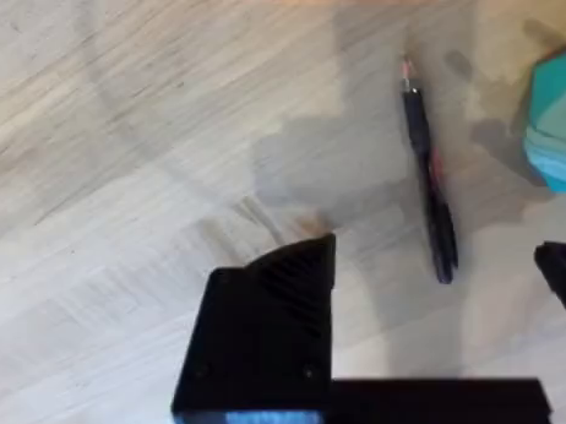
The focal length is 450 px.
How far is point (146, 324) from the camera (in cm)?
30.8
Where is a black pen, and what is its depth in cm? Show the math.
Pixel: (440, 226)
Edge pixels: (407, 56), (450, 281)
Size in pixels = sqrt((450 - 407)**2 + (281 - 56)**2) = 229 px
Real size ~ 14.3 cm
Depth = focal length * real size / size in pixels = 450 * 14.3 / 229 = 28.1 cm
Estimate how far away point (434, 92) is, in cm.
25.2
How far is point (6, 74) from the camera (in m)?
0.241
